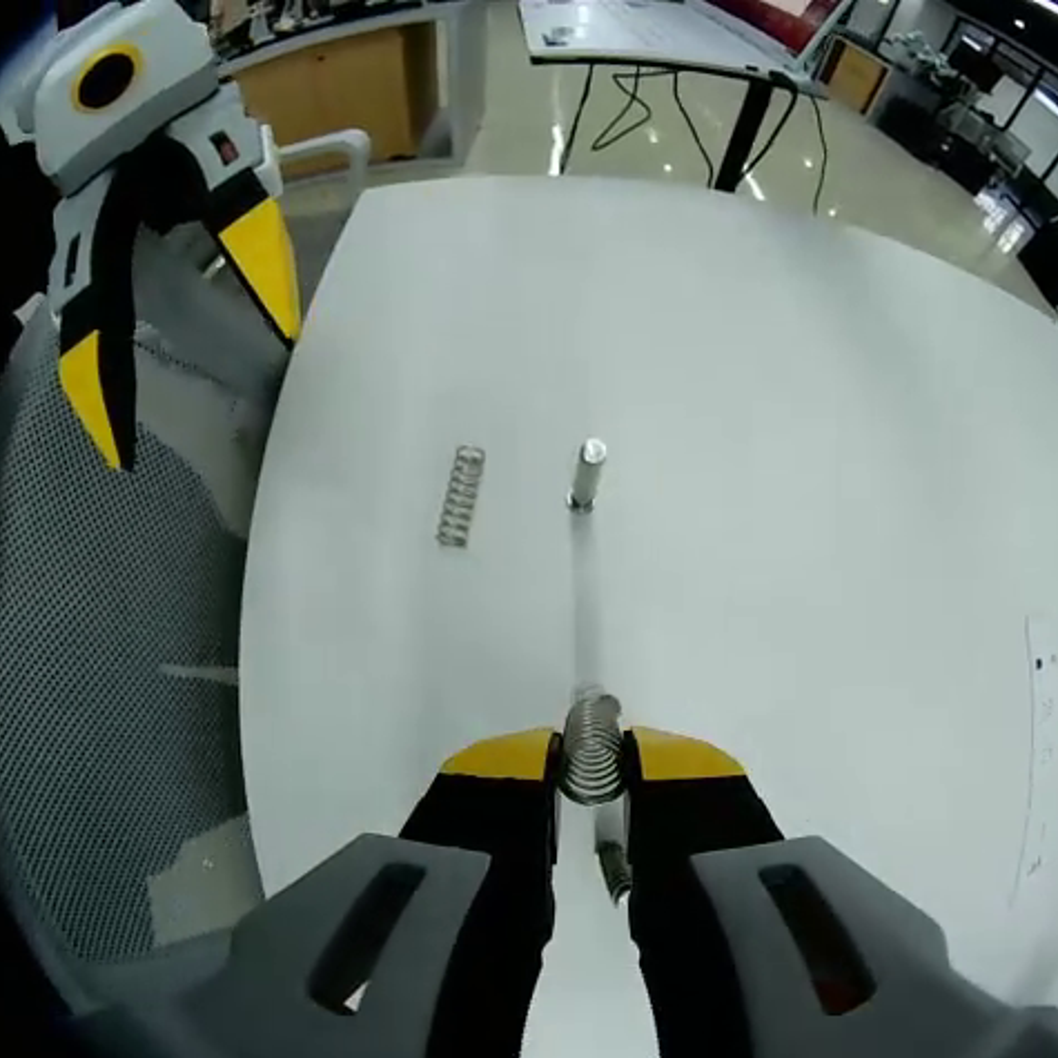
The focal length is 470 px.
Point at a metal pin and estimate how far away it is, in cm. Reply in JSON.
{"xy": [593, 451], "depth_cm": 19.5}
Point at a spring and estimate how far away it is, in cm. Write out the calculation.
Location: (455, 522)
Edges: (449, 547), (473, 445)
Apparent span = √((473 − 449)² + (547 − 445)²) = 105 px
Real span ≈ 5.7 cm
Depth = focal length × real span / apparent span = 470 × 5.7 / 105 = 25.5 cm
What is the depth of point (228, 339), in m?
0.224
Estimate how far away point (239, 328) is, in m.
0.232
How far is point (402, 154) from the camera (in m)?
1.416
